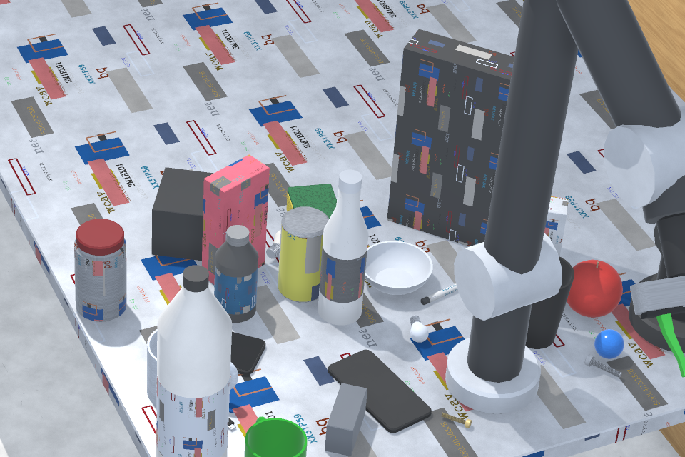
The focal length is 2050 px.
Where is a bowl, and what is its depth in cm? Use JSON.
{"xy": [397, 267], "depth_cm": 288.0}
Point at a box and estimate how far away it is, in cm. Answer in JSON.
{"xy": [447, 136], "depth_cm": 283.7}
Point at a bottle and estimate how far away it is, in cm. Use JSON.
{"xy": [237, 275], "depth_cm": 272.2}
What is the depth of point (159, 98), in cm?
316.9
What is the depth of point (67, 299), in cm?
279.1
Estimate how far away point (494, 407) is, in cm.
265.5
